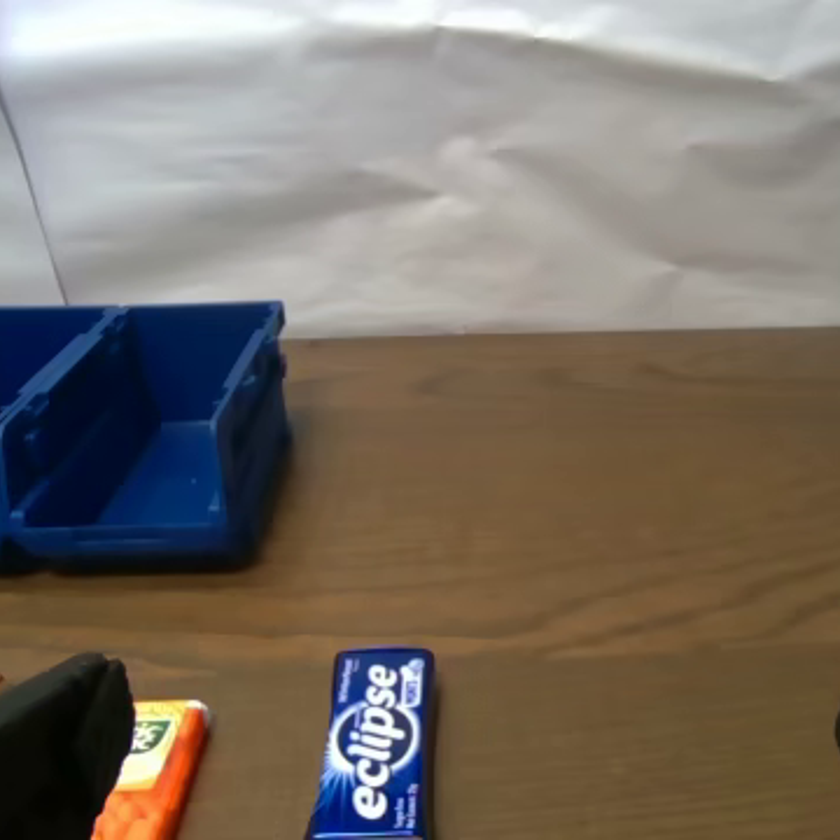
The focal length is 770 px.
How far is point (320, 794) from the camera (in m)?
0.246
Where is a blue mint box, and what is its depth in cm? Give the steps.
Position in the image: (381, 736)
Edges: (328, 740), (431, 746)
Span in pixels = √((431 − 328)² + (746 − 740)²) = 103 px
Real span ≈ 3.5 cm
Depth = focal length × real span ÷ span in pixels = 770 × 3.5 ÷ 103 = 26.2 cm
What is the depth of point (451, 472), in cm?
45.0
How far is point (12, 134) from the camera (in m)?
0.514
